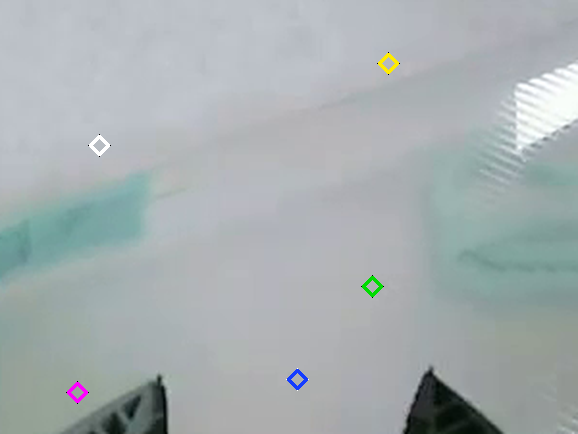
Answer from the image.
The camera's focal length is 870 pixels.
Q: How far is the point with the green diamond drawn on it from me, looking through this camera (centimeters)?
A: The point with the green diamond drawn on it lies at roughly 18.3cm from the camera.
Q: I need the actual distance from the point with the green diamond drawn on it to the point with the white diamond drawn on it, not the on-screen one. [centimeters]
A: Between the point with the green diamond drawn on it and the point with the white diamond drawn on it, the distance is 6.6cm.
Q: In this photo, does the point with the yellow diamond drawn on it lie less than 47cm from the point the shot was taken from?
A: yes
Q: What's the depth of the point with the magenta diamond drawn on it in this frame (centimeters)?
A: The distance from the camera to the point with the magenta diamond drawn on it is 17.4cm.
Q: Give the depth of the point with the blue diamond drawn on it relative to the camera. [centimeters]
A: The distance from the camera to the point with the blue diamond drawn on it is 17.5cm.
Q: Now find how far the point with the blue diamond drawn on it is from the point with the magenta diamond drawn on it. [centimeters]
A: The distance from the point with the magenta diamond drawn on it to the point with the blue diamond drawn on it is 4.5cm.
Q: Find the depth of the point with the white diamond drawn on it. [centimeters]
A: The z-distance from the camera to the point with the white diamond drawn on it is 18.6cm.
